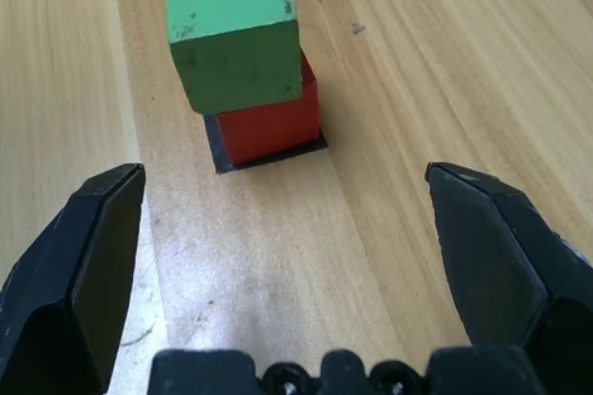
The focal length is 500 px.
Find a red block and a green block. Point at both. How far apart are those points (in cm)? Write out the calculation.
Red block: at (261, 131), depth ≈ 20.0 cm
Green block: at (233, 38), depth ≈ 15.5 cm
Offset in the image plane ≈ 2.8 cm
Depth offset = 20.0 - 15.5 = 4.5 cm
Total distance = sqrt(offset in the image plane^2 + depth offset^2) = sqrt(2.8^2 + 4.5^2) = 5.3 cm
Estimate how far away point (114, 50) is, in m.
0.256
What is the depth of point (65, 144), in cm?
23.0
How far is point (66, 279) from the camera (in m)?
0.084
